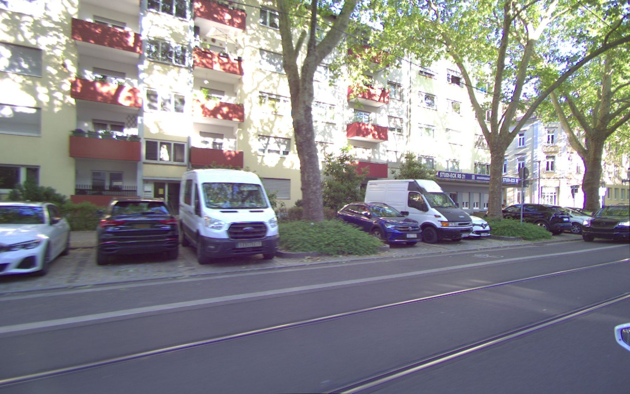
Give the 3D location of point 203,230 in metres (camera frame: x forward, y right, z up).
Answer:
(7.53, -2.65, -0.70)

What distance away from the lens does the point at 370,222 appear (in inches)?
471

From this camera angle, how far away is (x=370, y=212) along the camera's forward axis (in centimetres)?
1210

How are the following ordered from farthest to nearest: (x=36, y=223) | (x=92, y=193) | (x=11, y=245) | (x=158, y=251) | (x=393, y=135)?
1. (x=393, y=135)
2. (x=92, y=193)
3. (x=158, y=251)
4. (x=36, y=223)
5. (x=11, y=245)

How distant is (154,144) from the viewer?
20171 millimetres

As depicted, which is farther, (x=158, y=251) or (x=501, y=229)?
(x=501, y=229)

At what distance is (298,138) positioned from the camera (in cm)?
1078

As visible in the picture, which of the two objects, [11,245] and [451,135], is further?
[451,135]

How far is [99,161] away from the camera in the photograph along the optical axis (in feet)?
58.9

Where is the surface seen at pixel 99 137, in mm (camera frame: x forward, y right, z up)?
(16303, -11014, 3013)

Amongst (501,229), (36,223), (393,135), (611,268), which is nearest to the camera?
(36,223)

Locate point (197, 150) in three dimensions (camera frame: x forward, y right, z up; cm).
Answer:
(1875, -696, 274)

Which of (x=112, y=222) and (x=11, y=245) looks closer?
(x=11, y=245)

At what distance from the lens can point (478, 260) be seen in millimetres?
8595

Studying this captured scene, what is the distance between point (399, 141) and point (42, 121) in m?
23.9

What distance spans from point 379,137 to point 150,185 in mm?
16486

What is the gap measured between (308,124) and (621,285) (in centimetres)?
860

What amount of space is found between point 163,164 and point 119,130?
3218 millimetres

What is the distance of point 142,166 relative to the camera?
18062mm

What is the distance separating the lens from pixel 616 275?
22.5 ft

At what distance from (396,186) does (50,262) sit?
12.0 m

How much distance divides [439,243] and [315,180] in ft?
17.5

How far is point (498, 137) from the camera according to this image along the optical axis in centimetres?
1651
